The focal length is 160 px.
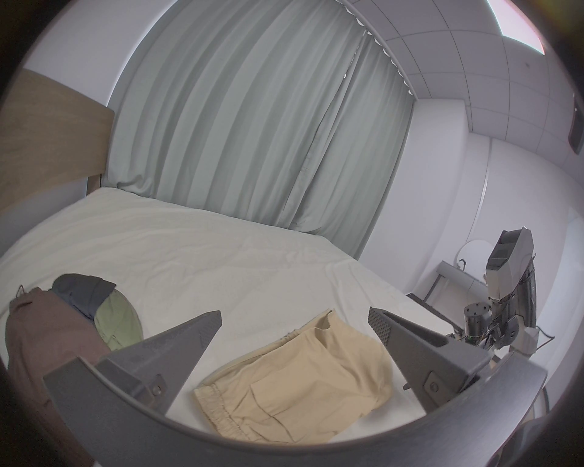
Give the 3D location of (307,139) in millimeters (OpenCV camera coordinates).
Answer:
(135, -792, 1197)

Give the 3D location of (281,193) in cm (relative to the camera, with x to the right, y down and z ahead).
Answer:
(-8.6, -34.9, 133.4)

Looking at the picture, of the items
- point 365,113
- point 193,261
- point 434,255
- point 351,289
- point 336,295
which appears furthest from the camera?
point 434,255

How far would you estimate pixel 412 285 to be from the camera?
178.2 cm

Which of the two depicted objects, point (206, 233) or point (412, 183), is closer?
point (206, 233)

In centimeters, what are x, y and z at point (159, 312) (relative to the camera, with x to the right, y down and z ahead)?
(-28.4, 16.8, 25.5)

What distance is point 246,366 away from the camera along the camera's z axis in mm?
201

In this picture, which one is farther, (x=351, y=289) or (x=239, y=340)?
(x=351, y=289)

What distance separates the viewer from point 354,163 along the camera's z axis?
1484mm

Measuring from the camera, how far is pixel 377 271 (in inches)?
78.67

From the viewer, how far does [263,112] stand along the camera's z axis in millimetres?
941

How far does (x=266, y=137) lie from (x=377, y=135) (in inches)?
51.59

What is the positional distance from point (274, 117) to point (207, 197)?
0.759 m

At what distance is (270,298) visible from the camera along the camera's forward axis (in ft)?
1.526

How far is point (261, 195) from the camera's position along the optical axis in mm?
1249

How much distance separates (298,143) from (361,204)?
1.048 m

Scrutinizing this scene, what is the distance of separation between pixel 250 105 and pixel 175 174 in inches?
27.21

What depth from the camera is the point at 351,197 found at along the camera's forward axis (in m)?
1.659

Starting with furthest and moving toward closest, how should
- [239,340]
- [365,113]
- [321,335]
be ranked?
[365,113] → [321,335] → [239,340]

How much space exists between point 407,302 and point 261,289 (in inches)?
35.95

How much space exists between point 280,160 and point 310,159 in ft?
0.834

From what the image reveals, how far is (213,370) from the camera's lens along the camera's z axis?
0.207m

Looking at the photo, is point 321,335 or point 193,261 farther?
point 193,261
